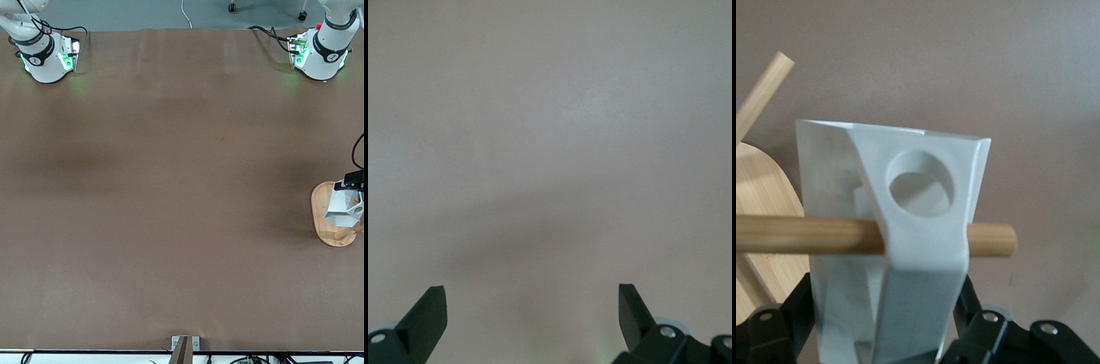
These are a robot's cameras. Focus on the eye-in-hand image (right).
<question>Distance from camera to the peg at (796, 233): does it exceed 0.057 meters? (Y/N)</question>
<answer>Y</answer>
